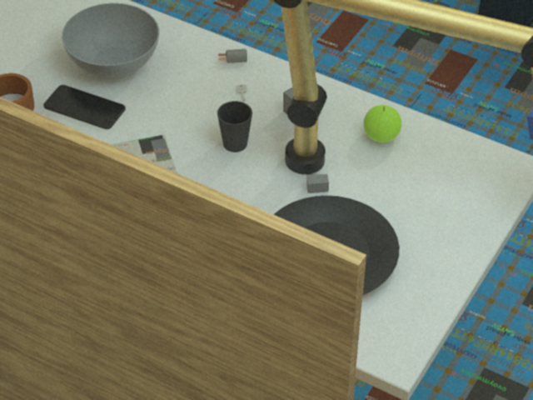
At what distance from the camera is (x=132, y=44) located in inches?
112.44

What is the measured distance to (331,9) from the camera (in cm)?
405.7

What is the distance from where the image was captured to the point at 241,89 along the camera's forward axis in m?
2.77

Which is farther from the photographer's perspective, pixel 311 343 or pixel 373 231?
pixel 373 231

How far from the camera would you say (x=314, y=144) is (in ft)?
8.48

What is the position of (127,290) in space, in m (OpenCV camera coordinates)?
(-0.199, 0.130, 2.008)

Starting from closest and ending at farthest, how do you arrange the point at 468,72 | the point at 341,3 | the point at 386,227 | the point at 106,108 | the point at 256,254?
the point at 256,254
the point at 341,3
the point at 386,227
the point at 106,108
the point at 468,72

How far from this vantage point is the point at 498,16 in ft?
12.87

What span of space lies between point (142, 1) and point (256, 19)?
0.34 m

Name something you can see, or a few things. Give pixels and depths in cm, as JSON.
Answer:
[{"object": "phone", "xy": [84, 107], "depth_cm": 272.8}, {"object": "charger", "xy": [234, 56], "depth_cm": 281.7}]

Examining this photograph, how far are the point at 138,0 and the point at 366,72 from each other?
72.2cm

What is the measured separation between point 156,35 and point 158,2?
4.258 ft

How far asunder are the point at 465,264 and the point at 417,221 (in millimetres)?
128

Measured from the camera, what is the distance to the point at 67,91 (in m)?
2.76

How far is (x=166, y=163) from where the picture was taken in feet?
8.59

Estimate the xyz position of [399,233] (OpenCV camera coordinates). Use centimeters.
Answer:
(23.9, 6.1, 251.5)

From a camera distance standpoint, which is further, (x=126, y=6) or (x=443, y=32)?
(x=126, y=6)

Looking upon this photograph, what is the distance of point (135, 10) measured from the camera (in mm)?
2841
